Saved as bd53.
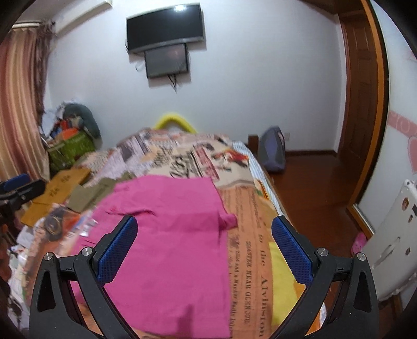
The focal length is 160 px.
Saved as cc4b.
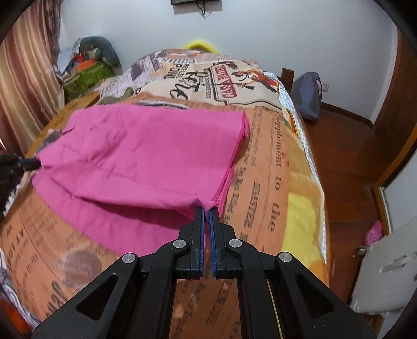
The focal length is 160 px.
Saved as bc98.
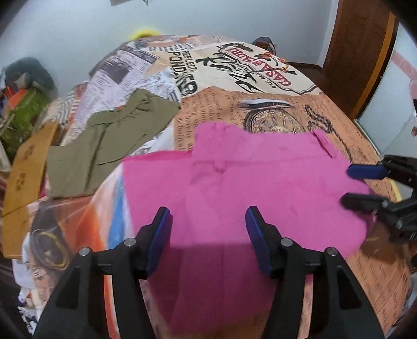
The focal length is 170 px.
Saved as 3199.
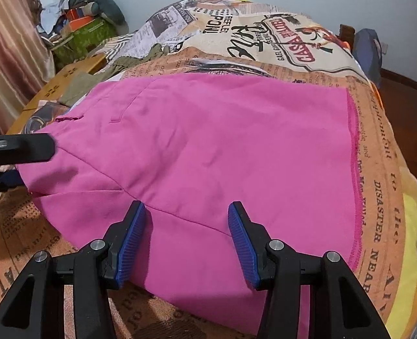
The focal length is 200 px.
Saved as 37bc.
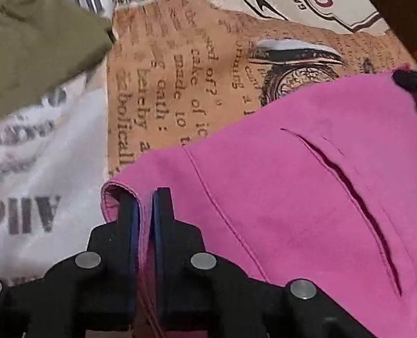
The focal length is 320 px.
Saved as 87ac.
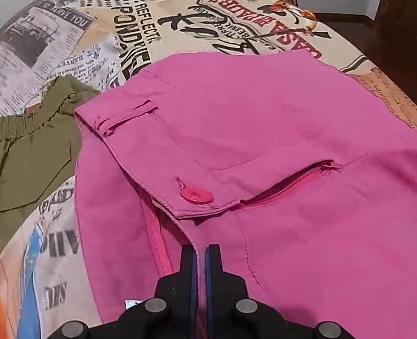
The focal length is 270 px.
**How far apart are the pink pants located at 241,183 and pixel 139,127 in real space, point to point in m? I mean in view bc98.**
0.25

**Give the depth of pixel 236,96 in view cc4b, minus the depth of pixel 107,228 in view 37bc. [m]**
0.27

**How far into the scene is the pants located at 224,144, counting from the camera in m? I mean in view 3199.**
0.16

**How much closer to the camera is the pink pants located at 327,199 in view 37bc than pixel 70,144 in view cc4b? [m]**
0.05

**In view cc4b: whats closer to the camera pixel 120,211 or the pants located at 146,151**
pixel 120,211

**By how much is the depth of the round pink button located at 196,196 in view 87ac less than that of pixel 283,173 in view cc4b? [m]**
0.07

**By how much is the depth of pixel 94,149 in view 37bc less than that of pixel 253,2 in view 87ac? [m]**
0.30

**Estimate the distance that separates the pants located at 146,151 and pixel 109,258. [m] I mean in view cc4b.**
0.14

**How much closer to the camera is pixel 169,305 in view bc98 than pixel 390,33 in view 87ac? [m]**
1.50

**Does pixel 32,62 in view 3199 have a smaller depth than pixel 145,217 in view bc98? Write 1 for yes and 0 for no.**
0

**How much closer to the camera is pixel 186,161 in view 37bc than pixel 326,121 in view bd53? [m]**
1.38

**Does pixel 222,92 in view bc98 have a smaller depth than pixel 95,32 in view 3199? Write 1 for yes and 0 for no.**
1

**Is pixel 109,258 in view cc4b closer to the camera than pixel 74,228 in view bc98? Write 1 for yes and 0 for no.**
1

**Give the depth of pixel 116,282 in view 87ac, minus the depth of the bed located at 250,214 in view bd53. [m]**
-0.26

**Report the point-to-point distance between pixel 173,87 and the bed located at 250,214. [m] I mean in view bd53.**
1.44

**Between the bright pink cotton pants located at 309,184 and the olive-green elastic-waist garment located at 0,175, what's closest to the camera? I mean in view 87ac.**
bright pink cotton pants

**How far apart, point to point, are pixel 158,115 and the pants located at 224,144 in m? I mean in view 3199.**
0.07

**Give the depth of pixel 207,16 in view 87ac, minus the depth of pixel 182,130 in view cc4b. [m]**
0.20

